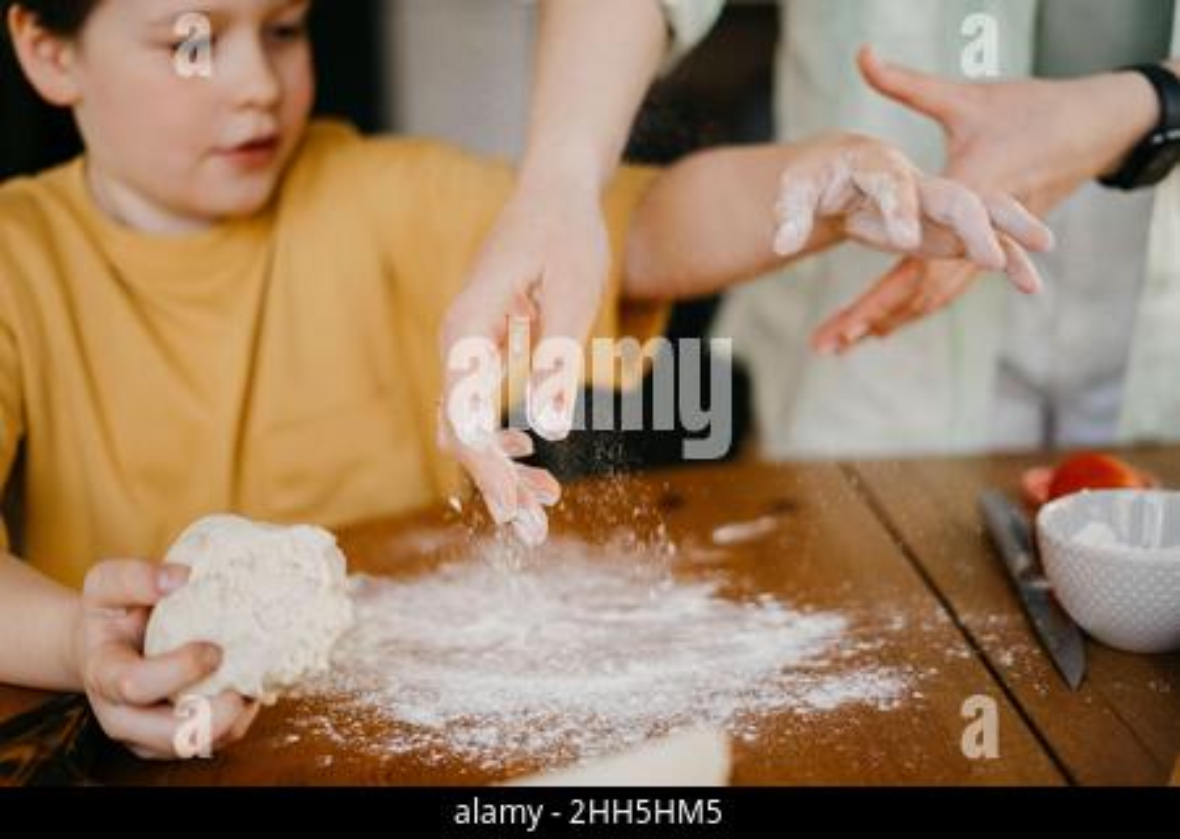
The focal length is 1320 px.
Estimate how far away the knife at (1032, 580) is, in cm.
80.7
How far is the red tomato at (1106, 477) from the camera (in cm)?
89.6
